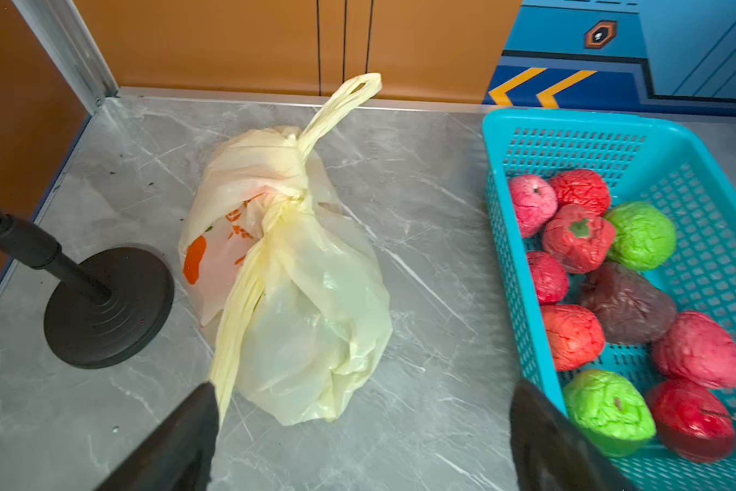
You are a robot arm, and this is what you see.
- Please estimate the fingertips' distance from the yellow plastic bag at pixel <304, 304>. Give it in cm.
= 19.8
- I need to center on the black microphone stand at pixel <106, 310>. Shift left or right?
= left
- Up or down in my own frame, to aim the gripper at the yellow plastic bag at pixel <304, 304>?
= down
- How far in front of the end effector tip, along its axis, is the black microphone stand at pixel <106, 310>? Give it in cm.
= 20.9
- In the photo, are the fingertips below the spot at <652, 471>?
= no
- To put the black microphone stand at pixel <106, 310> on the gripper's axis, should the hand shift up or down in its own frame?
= down
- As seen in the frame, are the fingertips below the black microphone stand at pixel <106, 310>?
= yes
